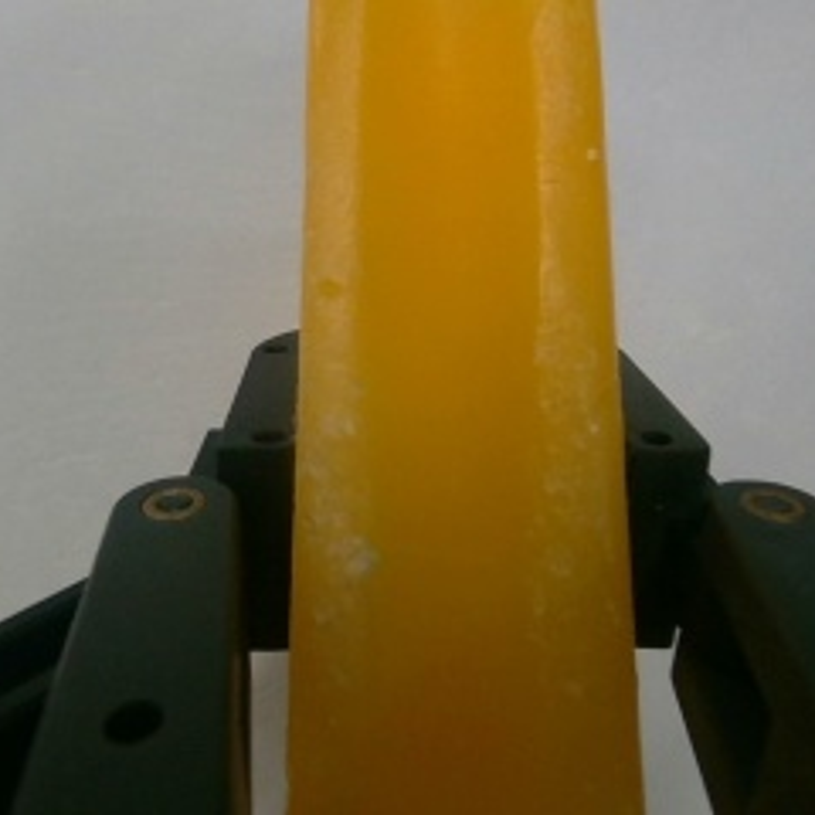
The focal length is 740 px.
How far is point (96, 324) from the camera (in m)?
0.141
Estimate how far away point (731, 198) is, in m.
0.159
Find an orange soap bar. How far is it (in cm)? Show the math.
Location: (460, 640)
Opposite edges: (300, 407), (619, 407)
Span in pixels = 619 - 300 = 319 px
True span ~ 3.2 cm
Distance = focal length * true span / span in pixels = 740 * 3.2 / 319 = 7.4 cm
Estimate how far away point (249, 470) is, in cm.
8.3
